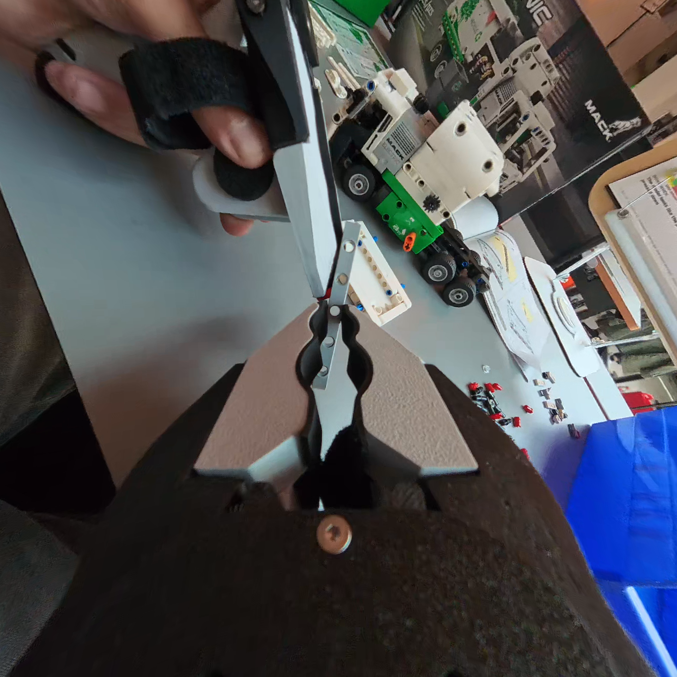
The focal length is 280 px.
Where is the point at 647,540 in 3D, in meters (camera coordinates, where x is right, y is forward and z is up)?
(0.232, 0.213, -0.151)

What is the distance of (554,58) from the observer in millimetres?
356

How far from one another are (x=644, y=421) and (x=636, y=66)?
7.625 metres

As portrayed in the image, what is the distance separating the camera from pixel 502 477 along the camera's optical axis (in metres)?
0.062

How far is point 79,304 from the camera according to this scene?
116 millimetres

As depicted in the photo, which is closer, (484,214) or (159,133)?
(159,133)

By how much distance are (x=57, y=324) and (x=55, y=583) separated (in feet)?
0.696

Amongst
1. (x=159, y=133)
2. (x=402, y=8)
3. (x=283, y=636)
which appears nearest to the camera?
(x=283, y=636)

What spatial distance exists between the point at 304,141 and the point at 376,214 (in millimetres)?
184

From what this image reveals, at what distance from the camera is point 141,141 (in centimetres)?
13.8

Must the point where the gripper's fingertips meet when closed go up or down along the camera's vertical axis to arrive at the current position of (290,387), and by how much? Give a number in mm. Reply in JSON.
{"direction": "down", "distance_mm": 30}

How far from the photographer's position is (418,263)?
28.9 centimetres

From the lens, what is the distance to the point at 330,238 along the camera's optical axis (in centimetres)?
13.2

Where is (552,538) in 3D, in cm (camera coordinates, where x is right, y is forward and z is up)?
(3.9, 5.2, -3.7)

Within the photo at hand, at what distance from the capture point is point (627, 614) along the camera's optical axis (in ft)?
0.635

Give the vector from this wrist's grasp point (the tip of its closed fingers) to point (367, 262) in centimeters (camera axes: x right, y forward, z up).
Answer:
(2.6, 8.6, 4.9)

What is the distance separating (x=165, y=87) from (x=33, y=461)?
0.347 metres

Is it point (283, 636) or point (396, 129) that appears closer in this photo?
point (283, 636)

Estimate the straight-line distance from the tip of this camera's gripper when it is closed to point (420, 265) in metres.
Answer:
0.173

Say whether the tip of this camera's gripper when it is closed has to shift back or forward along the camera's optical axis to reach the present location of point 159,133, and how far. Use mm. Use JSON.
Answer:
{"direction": "back", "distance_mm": 46}

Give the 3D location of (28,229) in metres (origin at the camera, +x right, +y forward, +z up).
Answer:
(-0.126, 0.116, 0.045)

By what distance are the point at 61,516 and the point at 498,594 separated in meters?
0.349

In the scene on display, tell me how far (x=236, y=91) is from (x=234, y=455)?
11.9 centimetres

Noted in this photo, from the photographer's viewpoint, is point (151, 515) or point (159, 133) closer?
point (151, 515)

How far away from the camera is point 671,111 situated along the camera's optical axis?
4.559 meters

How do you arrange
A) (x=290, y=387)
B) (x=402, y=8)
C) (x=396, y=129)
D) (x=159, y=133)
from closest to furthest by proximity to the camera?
(x=290, y=387), (x=159, y=133), (x=396, y=129), (x=402, y=8)

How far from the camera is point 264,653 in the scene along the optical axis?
3.8 cm
